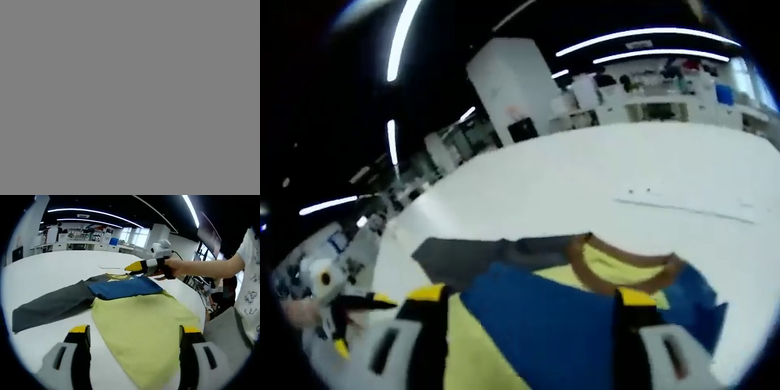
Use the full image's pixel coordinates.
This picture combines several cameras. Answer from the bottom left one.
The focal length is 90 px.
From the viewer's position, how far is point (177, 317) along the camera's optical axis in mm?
279

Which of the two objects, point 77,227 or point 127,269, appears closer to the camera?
point 127,269

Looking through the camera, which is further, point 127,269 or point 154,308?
point 154,308

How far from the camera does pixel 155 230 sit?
3878 millimetres

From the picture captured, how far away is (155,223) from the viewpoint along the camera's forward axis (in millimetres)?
3784

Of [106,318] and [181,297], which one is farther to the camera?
[181,297]

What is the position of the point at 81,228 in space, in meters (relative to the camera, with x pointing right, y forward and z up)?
(-3.854, 4.148, 4.579)

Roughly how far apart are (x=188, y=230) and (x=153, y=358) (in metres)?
5.29

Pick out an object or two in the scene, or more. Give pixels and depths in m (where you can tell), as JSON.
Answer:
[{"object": "white round bench", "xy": [52, 268]}, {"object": "brown collar", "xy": [118, 277], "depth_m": 0.409}]

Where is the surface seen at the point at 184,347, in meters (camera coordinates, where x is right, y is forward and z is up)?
(0.052, 0.062, -0.059)

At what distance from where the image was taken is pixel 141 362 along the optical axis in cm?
12.3

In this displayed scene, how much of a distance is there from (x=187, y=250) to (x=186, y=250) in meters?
0.05

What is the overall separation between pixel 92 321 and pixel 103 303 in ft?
0.23

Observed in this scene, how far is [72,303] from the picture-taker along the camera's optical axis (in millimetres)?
189

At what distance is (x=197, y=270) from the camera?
233 mm

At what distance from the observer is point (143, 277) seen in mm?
483

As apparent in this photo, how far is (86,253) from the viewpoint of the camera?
0.69m

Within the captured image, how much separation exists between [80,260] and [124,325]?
556 millimetres
